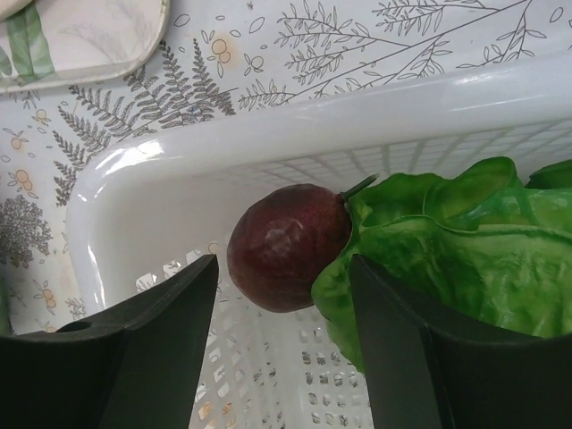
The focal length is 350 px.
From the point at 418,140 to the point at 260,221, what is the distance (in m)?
0.080

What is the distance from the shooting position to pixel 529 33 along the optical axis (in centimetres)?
15.9

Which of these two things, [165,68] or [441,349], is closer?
[441,349]

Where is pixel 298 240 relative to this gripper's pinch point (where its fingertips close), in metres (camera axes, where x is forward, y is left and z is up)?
(0.000, -0.007, 0.010)

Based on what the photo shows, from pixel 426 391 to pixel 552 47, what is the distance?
0.170 metres

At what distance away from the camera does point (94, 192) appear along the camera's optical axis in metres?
0.113

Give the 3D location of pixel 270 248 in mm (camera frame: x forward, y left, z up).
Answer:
(150, 7, -13)

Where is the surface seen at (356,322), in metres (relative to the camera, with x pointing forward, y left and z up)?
(0.141, -0.028, -0.042)

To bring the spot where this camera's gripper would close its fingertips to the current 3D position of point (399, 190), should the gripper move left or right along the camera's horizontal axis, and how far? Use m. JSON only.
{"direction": "right", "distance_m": 0.047}

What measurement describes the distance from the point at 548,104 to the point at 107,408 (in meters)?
0.110

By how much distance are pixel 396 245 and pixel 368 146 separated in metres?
0.051

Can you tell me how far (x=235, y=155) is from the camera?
10.0cm

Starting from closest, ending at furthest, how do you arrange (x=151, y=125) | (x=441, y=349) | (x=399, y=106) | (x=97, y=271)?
(x=441, y=349), (x=399, y=106), (x=97, y=271), (x=151, y=125)

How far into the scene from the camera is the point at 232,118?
3.86 inches

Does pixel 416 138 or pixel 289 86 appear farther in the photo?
pixel 289 86

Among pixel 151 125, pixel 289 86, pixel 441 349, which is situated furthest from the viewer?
pixel 151 125

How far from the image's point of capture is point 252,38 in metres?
0.190

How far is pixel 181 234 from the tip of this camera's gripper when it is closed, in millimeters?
45

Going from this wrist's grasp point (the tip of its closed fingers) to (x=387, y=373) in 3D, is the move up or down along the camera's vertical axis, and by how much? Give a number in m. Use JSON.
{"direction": "down", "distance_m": 0.024}

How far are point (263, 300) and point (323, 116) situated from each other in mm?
97

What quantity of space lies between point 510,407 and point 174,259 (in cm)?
12.8

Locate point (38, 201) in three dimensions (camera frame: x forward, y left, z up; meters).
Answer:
(0.259, 0.185, 0.013)

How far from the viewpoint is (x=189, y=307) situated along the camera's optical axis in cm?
10.9

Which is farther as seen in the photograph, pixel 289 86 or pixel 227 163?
pixel 289 86

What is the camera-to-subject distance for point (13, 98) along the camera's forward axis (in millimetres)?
241

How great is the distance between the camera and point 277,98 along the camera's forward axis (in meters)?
0.195

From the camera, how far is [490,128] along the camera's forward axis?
83mm
